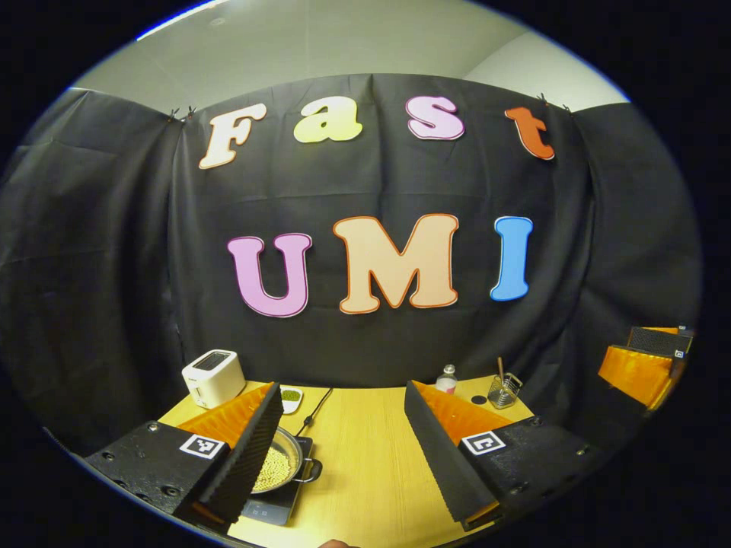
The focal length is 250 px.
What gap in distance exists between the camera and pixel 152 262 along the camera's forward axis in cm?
69.3

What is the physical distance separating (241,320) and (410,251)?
1.992 feet

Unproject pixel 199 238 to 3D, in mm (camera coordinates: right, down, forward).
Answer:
(-567, -144, 692)

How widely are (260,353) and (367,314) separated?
409mm

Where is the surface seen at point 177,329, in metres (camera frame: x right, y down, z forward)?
(-0.799, 0.273, 0.786)

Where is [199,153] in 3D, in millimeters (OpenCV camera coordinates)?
(-606, -526, 646)

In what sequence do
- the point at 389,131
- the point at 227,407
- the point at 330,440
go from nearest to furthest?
the point at 227,407, the point at 330,440, the point at 389,131

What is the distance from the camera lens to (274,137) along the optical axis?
0.646m

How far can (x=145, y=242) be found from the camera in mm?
646

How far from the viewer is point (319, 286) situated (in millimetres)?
716

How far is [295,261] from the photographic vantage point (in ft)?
2.312

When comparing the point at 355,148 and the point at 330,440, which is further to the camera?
the point at 355,148

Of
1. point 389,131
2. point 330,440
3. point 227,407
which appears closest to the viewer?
point 227,407

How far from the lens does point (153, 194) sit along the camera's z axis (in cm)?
64.0

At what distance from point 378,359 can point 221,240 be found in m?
0.684

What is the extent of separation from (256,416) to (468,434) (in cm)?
9.9

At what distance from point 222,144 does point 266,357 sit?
2.925ft

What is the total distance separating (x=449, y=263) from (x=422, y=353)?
1.104 feet

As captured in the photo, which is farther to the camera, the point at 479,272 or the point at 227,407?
the point at 479,272

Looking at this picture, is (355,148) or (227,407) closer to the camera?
(227,407)

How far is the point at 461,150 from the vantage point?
0.646m

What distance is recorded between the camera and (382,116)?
0.628 metres

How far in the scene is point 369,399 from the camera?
2.299 ft
